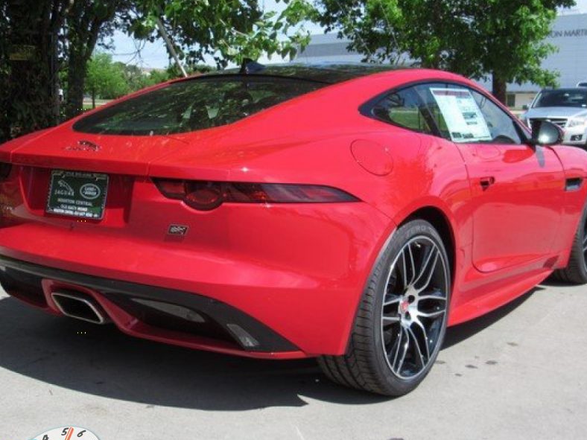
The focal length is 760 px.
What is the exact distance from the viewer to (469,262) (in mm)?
3945

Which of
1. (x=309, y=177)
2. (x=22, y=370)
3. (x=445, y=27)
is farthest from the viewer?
(x=445, y=27)

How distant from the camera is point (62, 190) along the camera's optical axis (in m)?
3.34

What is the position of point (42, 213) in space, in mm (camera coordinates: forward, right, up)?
(3413, -1126, 30)

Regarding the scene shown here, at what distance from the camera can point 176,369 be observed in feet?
12.3

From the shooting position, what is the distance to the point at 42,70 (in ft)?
30.2

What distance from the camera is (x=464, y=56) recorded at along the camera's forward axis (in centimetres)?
1654

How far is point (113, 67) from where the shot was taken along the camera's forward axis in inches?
1404

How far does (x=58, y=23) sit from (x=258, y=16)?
3.16 metres

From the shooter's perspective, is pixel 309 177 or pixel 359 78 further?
pixel 359 78

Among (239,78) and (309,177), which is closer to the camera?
(309,177)

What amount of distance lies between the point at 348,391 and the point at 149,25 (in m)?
3.96

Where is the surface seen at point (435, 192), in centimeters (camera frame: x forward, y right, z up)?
(354, 66, 13)

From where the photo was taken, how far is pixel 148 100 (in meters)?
4.06

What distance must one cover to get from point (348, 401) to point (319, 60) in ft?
6.84

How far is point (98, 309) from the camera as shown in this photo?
10.7 ft

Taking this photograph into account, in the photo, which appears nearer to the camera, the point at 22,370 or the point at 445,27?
the point at 22,370

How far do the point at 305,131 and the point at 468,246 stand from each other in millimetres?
1162

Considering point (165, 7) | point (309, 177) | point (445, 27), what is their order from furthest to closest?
point (445, 27) → point (165, 7) → point (309, 177)

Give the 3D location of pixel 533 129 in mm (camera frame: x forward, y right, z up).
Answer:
(4897, 1536, 581)

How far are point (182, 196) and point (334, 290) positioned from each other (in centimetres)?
71

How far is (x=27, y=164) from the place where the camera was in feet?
11.4

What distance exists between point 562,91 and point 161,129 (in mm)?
18296
